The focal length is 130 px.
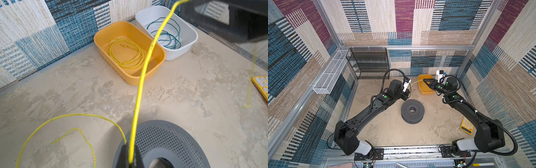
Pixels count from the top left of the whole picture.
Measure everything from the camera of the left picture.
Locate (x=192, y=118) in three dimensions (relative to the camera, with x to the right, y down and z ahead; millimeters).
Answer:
(172, 96, 378)

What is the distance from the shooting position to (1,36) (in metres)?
0.334

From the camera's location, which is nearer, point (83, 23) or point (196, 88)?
point (196, 88)

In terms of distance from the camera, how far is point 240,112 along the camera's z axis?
0.396 meters

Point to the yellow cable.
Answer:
(139, 88)

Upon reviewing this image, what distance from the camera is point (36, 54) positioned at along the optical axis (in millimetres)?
424

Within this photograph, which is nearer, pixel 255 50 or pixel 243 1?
pixel 243 1

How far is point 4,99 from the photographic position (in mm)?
380

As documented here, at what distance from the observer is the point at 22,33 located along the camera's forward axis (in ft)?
1.190

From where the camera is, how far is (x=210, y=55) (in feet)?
1.669

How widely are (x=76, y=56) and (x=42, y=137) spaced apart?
272mm

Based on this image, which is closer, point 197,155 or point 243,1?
point 243,1

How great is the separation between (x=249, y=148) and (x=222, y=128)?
7.2 cm

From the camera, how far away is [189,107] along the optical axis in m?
0.394

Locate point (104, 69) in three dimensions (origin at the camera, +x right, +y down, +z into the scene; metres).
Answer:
(-0.107, -0.049, 0.450)

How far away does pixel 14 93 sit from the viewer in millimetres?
391

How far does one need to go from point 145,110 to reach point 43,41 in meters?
0.401

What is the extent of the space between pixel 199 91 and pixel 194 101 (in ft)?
0.145
